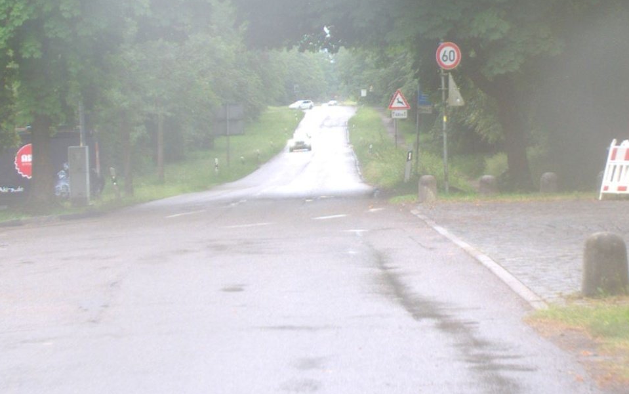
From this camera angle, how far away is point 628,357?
47.2 feet

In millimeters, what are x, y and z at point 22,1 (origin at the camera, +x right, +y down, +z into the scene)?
(-6602, -4389, 51014)

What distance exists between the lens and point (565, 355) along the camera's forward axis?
14432 millimetres

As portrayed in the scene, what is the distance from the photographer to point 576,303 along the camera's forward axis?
57.1 ft

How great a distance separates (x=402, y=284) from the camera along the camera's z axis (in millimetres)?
20621

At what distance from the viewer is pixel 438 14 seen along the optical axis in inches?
2017

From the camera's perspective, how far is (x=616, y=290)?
18068 mm

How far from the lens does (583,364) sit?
45.6ft

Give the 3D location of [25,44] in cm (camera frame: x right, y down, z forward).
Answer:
(-663, -346, 5167)

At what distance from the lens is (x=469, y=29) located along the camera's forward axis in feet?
180

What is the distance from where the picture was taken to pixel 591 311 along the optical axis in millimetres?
16822

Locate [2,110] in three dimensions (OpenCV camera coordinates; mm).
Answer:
(-8399, -2307, 60624)
